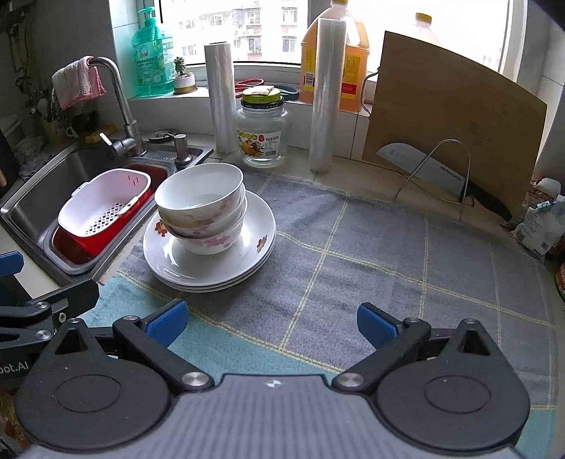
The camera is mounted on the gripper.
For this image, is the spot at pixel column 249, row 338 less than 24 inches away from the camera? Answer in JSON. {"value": true}
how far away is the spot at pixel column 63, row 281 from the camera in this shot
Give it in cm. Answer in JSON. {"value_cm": 33.3}
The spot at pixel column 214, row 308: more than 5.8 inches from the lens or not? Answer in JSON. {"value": true}
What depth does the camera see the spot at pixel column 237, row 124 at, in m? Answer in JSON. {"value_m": 0.481}
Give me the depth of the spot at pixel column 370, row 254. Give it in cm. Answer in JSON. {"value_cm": 37.6}
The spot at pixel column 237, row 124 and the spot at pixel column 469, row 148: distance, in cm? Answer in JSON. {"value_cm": 44.8}
